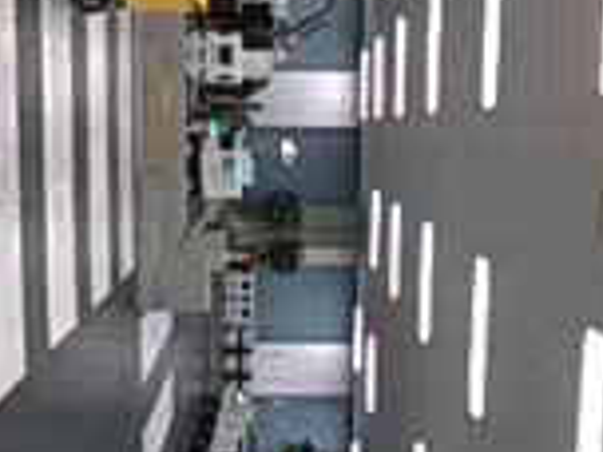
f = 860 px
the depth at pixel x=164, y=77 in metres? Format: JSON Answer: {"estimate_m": 7.22}
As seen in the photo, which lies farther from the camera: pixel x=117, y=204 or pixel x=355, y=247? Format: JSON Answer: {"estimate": "pixel x=355, y=247"}
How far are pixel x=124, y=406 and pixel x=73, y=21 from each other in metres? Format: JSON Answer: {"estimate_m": 2.83}
